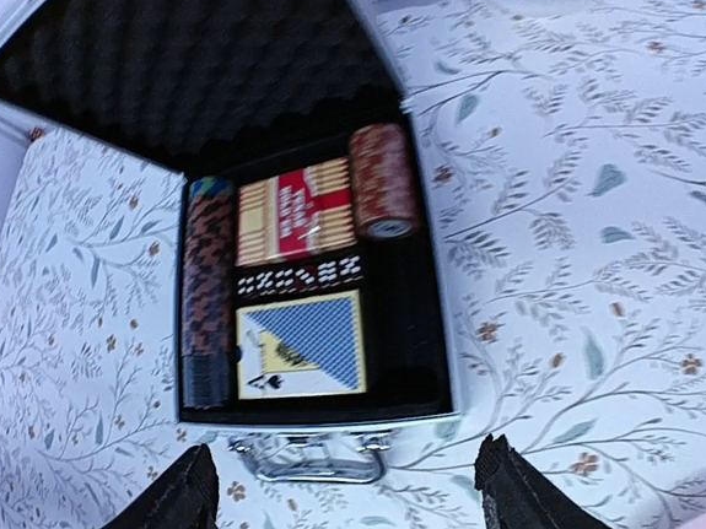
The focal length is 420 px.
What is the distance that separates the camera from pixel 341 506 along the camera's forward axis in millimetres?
250

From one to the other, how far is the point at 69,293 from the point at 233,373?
28.7 cm

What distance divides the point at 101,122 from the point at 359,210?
18.3cm

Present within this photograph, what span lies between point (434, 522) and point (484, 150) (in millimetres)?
253

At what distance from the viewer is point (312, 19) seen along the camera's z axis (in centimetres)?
19.1

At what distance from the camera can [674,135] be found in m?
0.232

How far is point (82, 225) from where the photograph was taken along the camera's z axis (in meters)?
0.433

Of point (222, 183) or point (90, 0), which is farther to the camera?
point (222, 183)

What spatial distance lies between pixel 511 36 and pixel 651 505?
1.182 ft

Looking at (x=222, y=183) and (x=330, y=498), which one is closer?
(x=330, y=498)

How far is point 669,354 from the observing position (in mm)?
203

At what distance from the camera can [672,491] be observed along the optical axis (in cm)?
17.9

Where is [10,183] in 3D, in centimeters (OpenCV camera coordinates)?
(-64.9, -14.9, 59.8)

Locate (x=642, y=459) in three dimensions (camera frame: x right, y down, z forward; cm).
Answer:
(17.5, 11.9, 19.3)

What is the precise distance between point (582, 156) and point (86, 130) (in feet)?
1.115

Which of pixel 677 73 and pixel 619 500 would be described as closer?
pixel 619 500

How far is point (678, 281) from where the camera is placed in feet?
0.694

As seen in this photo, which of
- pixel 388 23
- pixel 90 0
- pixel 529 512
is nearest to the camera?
pixel 529 512

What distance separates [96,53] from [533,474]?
0.252 meters

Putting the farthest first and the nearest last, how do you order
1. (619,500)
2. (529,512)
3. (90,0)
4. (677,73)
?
(677,73) → (619,500) → (90,0) → (529,512)

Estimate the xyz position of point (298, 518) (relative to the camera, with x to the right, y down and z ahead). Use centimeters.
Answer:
(-3.7, 17.9, 25.7)

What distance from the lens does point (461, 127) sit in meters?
0.293

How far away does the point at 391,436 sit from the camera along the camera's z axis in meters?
0.252
